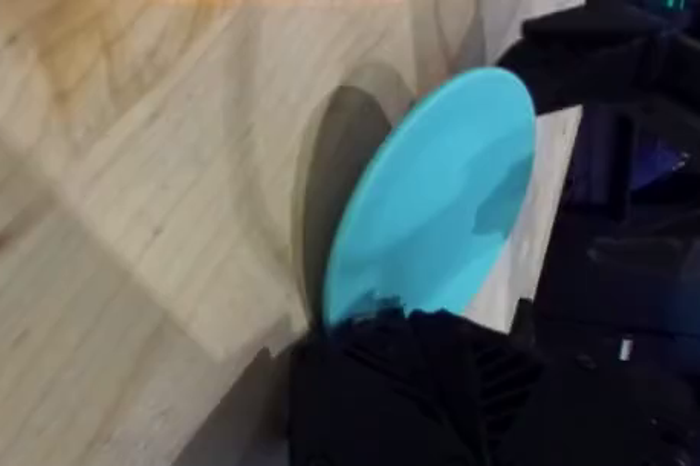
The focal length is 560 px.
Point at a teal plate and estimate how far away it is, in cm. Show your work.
Pixel: (436, 203)
Endpoints: (386, 305), (503, 71)
Apparent size = sqrt((503 - 386)**2 + (305 - 71)**2) = 262 px
Actual size ~ 8.2 cm
Distance from the camera = focal length * actual size / apparent size = 560 * 8.2 / 262 = 17.5 cm
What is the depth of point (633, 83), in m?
0.269
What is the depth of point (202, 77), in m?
0.121
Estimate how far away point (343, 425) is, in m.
0.137
